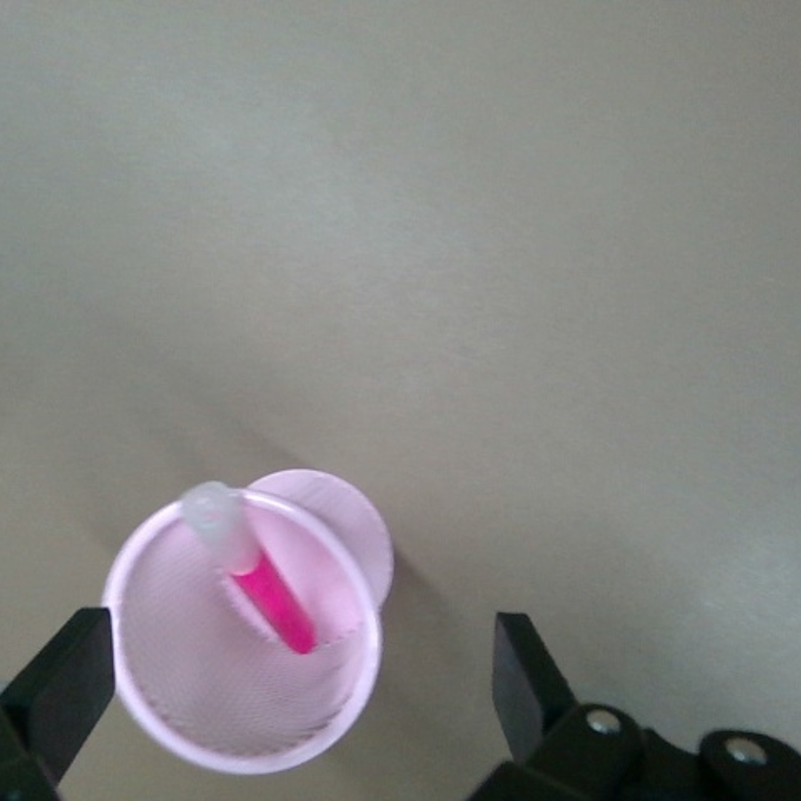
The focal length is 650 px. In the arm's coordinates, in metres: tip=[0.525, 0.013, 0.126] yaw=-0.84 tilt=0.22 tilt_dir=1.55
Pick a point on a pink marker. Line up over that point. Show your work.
Pink marker: at (269, 594)
Going straight down, the gripper lands at: (364, 569)
Error right in the picture ~ -0.027 m
Error up in the picture ~ 0.000 m
Picture right, in the arm's axes = (cos(yaw), sin(yaw)) = (cos(-0.84), sin(-0.84)) = (0.667, -0.745)
Picture up, in the arm's axes = (-sin(yaw), cos(yaw)) = (0.745, 0.667)
Move = error right * picture right + error up * picture up = -0.027 * (0.667, -0.745) + 0.000 * (0.745, 0.667) = (-0.018, 0.020) m
Target = tip + move = (0.525, 0.013) + (-0.018, 0.020) = (0.507, 0.033) m
Length of the move = sqrt((-0.018)**2 + 0.020**2) = 0.027 m
Lined up already (within 0.02 m)? 0.027 >= 0.02, so no
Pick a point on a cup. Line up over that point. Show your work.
Cup: at (166, 670)
Going straight down, the gripper lands at: (364, 569)
Error right in the picture ~ -0.063 m
Error up in the picture ~ -0.025 m
Picture right, in the arm's axes = (cos(yaw), sin(yaw)) = (cos(-0.84), sin(-0.84)) = (0.667, -0.745)
Picture up, in the arm's axes = (-sin(yaw), cos(yaw)) = (0.745, 0.667)
Move = error right * picture right + error up * picture up = -0.063 * (0.667, -0.745) + (-0.025) * (0.745, 0.667) = (-0.061, 0.030) m
Target = tip + move = (0.525, 0.013) + (-0.061, 0.030) = (0.464, 0.043) m
Length of the move = sqrt((-0.061)**2 + 0.030**2) = 0.068 m
Lined up already (within 0.02 m)? 0.068 >= 0.02, so no
